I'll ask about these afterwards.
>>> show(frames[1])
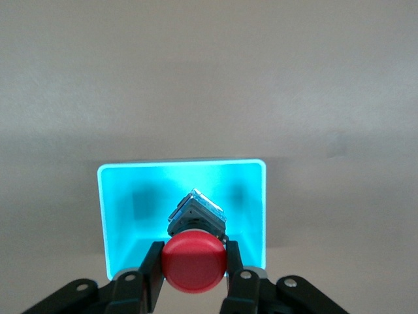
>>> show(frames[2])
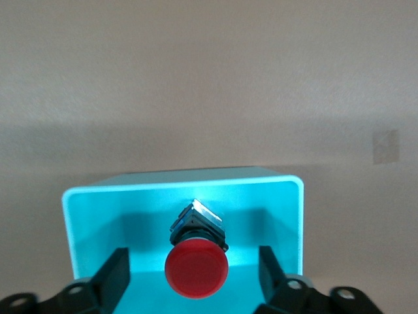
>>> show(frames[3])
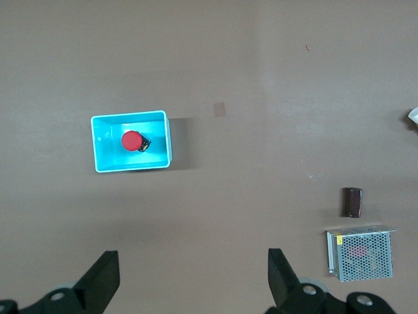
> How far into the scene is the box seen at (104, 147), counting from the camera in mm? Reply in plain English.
About 516 mm from the camera.
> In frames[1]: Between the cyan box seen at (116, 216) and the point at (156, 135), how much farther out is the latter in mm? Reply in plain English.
39 mm farther.
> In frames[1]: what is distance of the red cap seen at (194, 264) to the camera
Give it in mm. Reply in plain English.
Looks like 140 mm.
